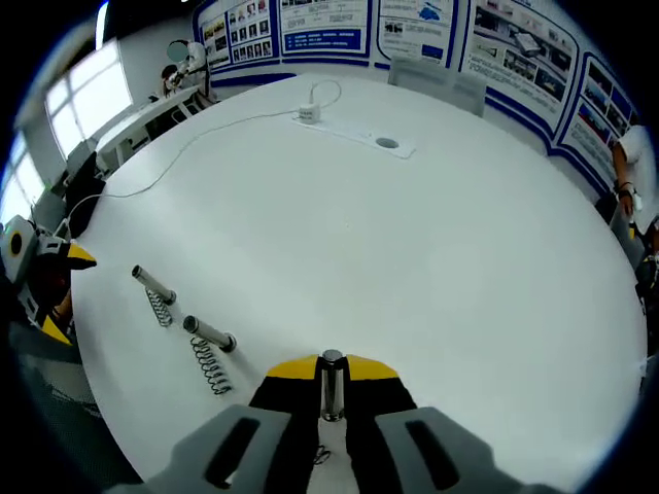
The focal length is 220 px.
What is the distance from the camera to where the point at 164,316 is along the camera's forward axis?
0.162 meters

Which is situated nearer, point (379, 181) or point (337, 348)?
point (337, 348)

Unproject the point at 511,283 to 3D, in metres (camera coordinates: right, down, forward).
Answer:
(0.207, 0.034, 0.189)

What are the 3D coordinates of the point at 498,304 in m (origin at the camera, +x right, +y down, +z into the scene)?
(0.174, 0.053, 0.176)

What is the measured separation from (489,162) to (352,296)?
1.382 ft

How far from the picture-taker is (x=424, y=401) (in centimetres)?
13.2

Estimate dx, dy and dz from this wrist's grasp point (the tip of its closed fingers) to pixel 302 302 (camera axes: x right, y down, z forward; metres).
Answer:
(-0.031, -0.021, 0.056)

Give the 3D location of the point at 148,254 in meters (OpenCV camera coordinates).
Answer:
(-0.240, 0.001, 0.206)

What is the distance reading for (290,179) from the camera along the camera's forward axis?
0.275 m

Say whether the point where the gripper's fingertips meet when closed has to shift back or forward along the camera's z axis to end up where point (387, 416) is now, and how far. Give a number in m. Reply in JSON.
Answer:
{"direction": "back", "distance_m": 0.073}

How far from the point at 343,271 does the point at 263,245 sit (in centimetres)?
8.6

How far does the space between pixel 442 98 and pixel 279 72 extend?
2440 mm

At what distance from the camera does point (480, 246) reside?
0.217m

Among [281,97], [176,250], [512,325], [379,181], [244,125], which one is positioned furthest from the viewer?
[281,97]

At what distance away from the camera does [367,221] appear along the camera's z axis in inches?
9.16

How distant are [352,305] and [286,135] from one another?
0.334 m

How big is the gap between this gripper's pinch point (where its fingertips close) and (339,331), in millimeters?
42

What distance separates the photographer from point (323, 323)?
0.171 meters

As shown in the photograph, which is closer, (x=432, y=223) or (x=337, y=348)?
(x=337, y=348)

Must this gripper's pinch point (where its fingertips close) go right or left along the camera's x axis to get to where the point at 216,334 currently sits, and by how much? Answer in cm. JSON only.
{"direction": "left", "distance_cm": 8.8}

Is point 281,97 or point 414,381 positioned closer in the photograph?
point 414,381

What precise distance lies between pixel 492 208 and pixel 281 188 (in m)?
0.306

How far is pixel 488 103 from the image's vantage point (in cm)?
111.0

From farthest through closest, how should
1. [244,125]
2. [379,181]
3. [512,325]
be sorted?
1. [244,125]
2. [379,181]
3. [512,325]

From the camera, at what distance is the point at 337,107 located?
0.451 metres

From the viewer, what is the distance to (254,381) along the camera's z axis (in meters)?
0.142

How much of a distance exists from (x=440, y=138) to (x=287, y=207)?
36.5 centimetres
